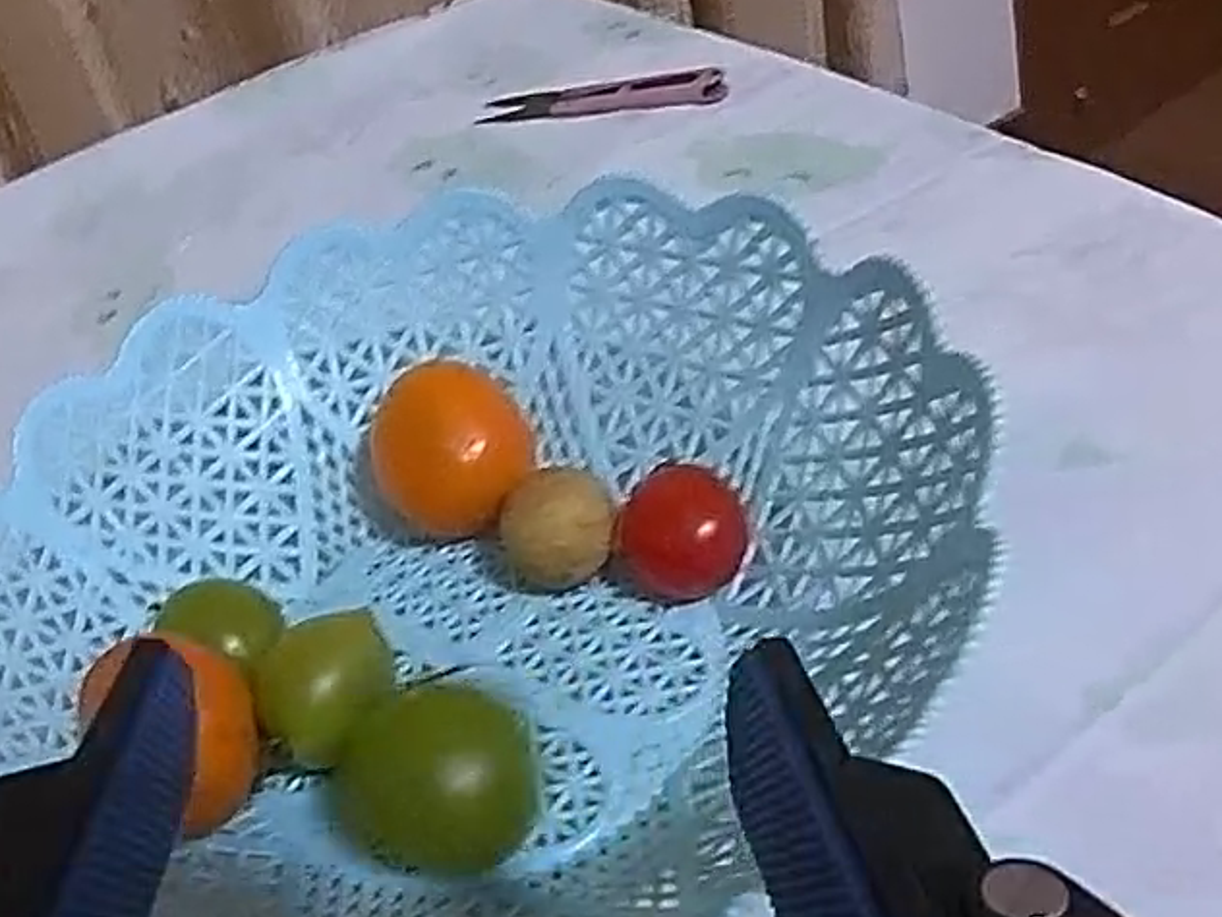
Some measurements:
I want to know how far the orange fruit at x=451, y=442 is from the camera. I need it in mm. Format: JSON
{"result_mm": 260}
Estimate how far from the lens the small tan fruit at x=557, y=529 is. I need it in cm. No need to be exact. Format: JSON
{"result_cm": 24}
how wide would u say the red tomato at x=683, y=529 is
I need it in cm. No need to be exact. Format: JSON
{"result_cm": 3}
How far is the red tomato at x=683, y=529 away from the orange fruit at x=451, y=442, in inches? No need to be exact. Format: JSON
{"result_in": 2}
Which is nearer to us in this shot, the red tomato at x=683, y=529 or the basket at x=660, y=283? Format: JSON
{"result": "red tomato"}
